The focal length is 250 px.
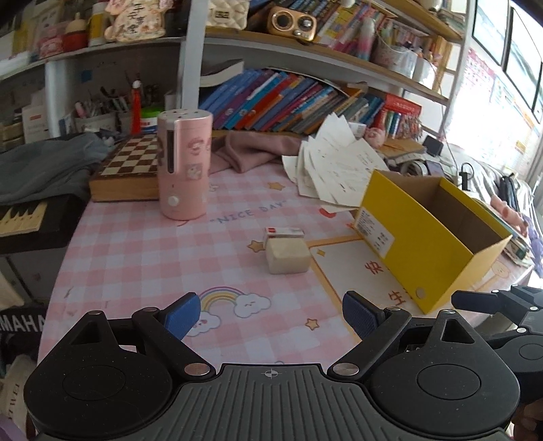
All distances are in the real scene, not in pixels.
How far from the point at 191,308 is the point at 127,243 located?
269mm

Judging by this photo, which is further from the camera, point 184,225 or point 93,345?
point 184,225

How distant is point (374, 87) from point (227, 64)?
675mm

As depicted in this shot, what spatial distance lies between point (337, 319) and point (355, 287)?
0.216ft

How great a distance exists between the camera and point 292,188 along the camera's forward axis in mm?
534

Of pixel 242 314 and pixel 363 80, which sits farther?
pixel 363 80

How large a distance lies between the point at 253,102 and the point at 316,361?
2.183 ft

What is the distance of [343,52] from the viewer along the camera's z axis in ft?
2.019

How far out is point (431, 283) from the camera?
295mm

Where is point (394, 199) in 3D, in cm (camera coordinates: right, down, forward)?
(18.5, -5.2, 35.2)

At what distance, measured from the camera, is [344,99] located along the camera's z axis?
71.7 cm

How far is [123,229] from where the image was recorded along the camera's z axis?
0.350m

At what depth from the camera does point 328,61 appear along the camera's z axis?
0.638 meters

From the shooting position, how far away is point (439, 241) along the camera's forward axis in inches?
11.05

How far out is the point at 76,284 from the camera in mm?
252

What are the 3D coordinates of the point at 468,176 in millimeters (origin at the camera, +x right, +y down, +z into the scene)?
(684, -202, 675)

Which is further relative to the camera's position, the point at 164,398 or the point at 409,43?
the point at 409,43

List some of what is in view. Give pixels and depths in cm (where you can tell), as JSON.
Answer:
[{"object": "pink cloth", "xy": [251, 152], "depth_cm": 59.1}, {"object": "dark keyboard", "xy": [24, 217]}, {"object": "tall pink cylinder", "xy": [183, 166], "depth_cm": 33.4}, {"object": "open yellow cardboard box", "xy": [421, 249], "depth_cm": 31.1}, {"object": "beige block", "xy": [287, 254], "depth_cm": 32.4}, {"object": "chessboard box", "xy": [127, 169], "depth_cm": 40.2}]
